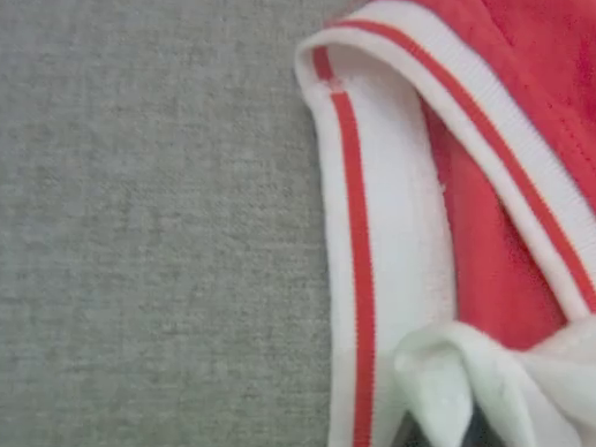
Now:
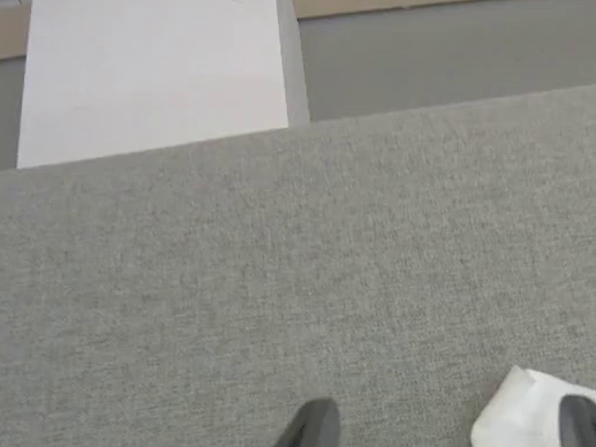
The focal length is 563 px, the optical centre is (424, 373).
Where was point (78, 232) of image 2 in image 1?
out of view
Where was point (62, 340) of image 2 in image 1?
out of view
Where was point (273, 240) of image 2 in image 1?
out of view
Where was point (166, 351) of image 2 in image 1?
out of view
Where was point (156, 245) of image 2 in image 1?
out of view
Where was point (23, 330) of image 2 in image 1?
out of view
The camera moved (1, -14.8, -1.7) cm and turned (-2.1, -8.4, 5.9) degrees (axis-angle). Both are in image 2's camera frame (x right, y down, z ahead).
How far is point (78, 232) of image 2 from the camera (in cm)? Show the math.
Match in image 1: out of view, so can't triangulate
Estimated depth: about 18.1 cm
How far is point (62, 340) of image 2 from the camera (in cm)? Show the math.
Match in image 1: out of view, so can't triangulate
Estimated depth: about 16.8 cm
